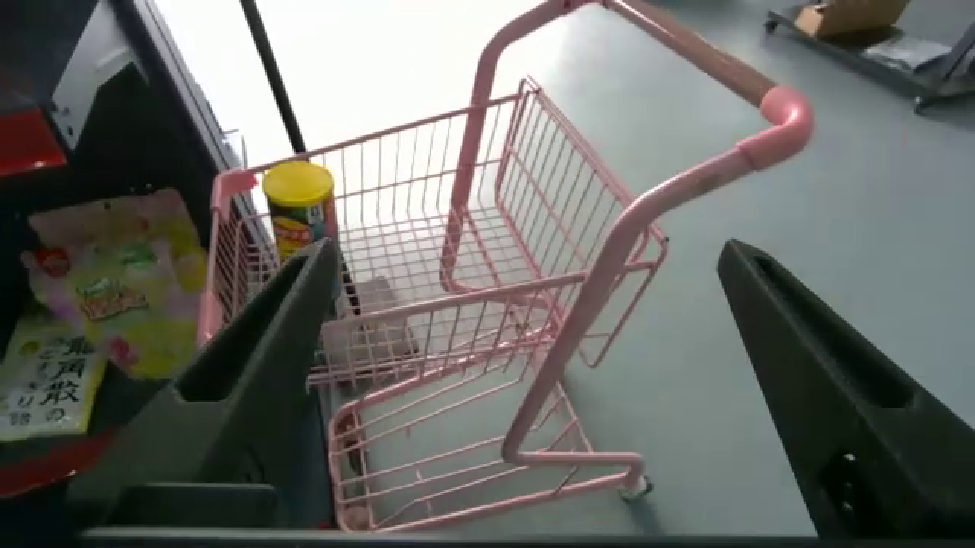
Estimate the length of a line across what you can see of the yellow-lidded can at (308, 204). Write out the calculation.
Real size ≈ 6.2 cm
Endpoints: (270, 214), (333, 199)
Size in pixels = √((333 − 270)² + (214 − 199)²) = 65 px
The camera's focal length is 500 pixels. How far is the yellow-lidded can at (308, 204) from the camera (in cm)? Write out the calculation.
Depth = focal length × real size / size in pixels = 500 × 6.2 / 65 = 47.7 cm
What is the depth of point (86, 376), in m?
0.684
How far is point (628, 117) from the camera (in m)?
2.352
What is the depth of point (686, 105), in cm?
242.5
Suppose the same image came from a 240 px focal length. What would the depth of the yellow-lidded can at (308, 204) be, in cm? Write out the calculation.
Depth = focal length × real size / size in pixels = 240 × 6.2 / 65 = 22.9 cm
